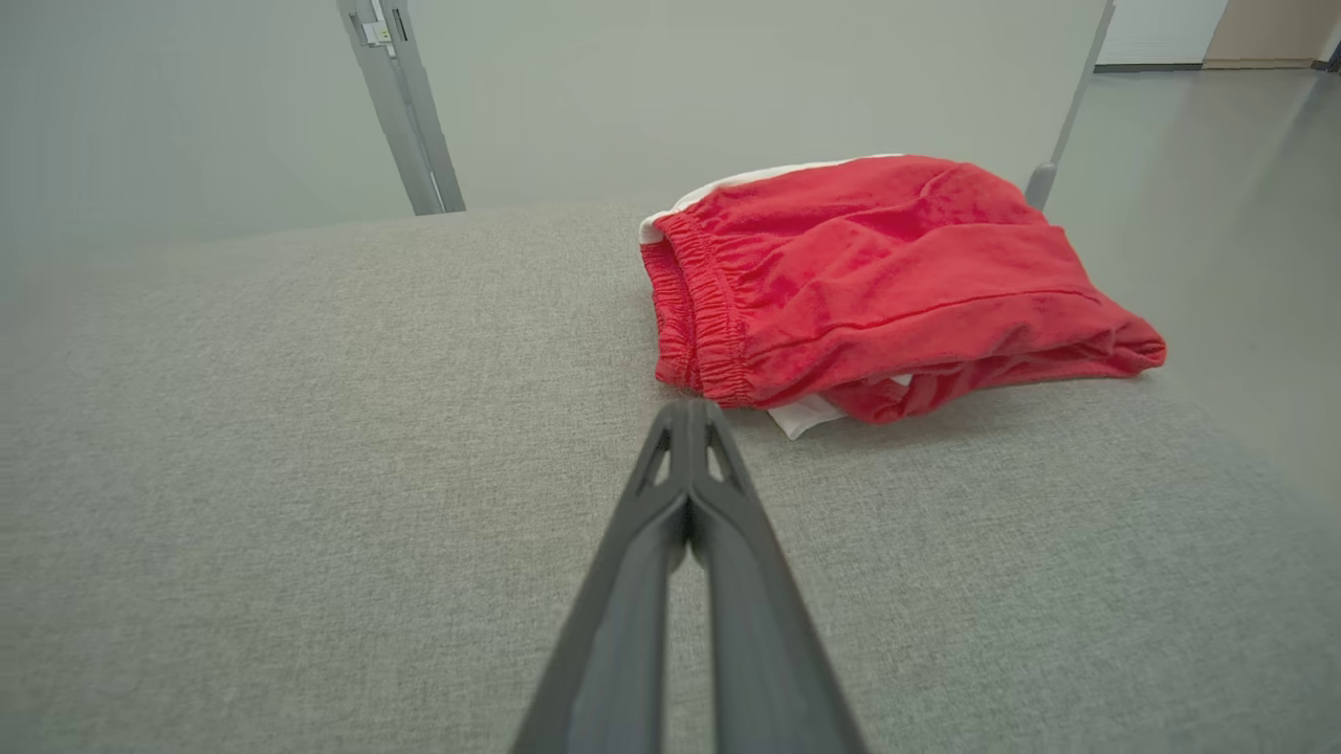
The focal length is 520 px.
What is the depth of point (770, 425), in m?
0.226
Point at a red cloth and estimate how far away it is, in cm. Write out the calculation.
Position in the image: (863, 270)
Edges: (659, 330), (1074, 252)
Size in the image = √((1074 − 659)² + (330 − 252)²) = 422 px
Physical size ≈ 17.1 cm
Distance = focal length × physical size / size in the image = 520 × 17.1 / 422 = 21.1 cm
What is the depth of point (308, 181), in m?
0.700
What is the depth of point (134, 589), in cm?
18.2
